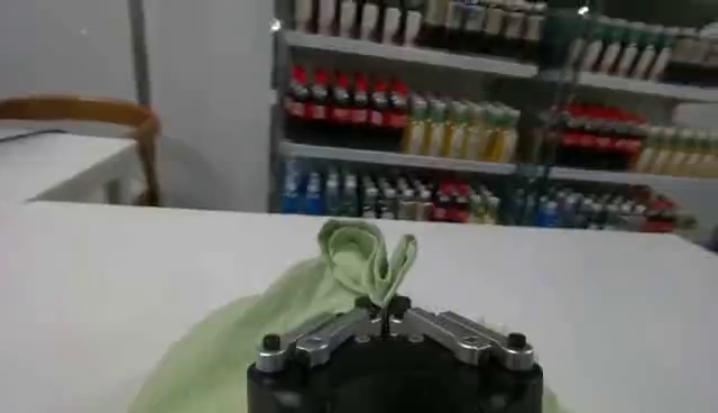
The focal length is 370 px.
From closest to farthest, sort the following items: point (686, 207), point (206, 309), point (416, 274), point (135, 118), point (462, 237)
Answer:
1. point (206, 309)
2. point (416, 274)
3. point (462, 237)
4. point (135, 118)
5. point (686, 207)

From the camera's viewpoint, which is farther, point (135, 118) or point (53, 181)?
point (135, 118)

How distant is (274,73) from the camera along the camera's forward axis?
1.111 metres

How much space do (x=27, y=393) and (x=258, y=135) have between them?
5.390 ft

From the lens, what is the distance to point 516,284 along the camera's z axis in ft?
1.674

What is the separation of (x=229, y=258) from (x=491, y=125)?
119.8 cm

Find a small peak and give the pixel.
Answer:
[365,264]

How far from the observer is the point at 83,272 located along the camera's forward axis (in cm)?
41.6

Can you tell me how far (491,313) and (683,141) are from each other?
5.531 ft

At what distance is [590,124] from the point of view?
1449 mm

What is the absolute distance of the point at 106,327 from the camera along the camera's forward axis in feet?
1.137

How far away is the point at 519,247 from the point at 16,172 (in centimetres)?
88.1

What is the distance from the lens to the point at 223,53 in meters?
1.668

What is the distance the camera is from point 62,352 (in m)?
0.315

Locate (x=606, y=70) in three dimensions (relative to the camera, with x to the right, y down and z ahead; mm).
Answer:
(935, -535, 1394)

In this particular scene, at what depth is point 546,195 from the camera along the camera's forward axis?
1631mm

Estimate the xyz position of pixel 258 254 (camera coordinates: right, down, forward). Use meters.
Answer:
(-0.136, 0.058, 0.496)

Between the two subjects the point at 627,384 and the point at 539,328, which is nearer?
the point at 627,384
